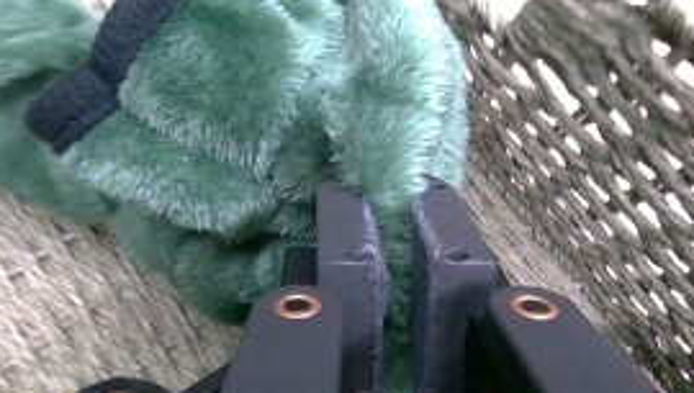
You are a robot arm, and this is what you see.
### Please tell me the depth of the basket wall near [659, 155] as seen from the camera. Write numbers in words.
One hundred forty-four millimetres.

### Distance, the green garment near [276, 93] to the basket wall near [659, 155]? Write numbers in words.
One hundred one millimetres.

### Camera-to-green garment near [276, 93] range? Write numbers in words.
One hundred seven millimetres.

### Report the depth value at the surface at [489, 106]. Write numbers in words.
One hundred ninety-two millimetres.

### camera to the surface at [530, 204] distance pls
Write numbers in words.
Two hundred eleven millimetres.

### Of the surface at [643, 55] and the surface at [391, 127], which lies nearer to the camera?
The surface at [391, 127].

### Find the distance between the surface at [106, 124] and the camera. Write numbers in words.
One hundred ten millimetres.

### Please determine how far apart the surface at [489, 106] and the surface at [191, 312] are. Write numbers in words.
One hundred twenty-five millimetres.

